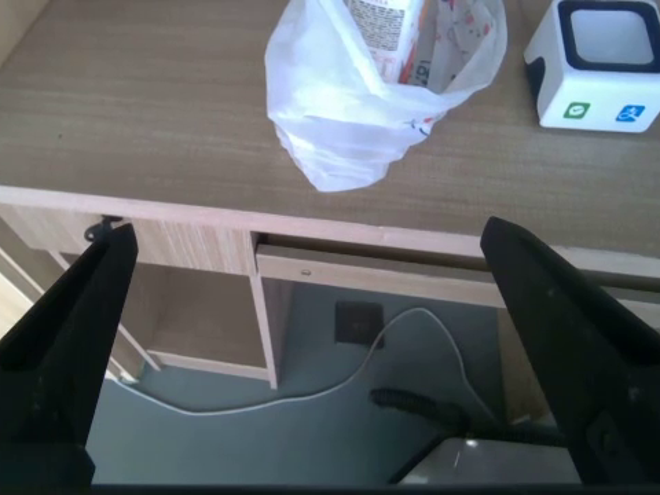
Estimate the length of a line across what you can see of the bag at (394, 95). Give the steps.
Real span ≈ 16.1 cm
Edges: (267, 95), (469, 95)
Apparent span = 469 - 267 = 202 px
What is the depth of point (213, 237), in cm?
47.7
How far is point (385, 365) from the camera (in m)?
1.05
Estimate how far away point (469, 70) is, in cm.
41.3
